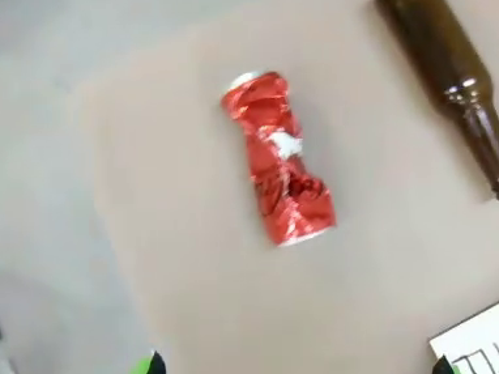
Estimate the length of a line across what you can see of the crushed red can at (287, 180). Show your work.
Physical span ≈ 13.0 cm
Endpoints: (249, 74), (308, 239)
Apparent span = √((308 − 249)² + (239 − 74)²) = 175 px
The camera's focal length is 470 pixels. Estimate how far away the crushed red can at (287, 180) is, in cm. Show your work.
Depth = focal length × physical span / apparent span = 470 × 13.0 / 175 = 34.9 cm
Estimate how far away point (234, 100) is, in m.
0.34
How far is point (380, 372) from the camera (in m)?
0.38
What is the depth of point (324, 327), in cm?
38.5
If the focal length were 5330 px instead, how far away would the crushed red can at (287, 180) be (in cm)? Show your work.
Depth = focal length × physical span / apparent span = 5330 × 13.0 / 175 = 395.9 cm
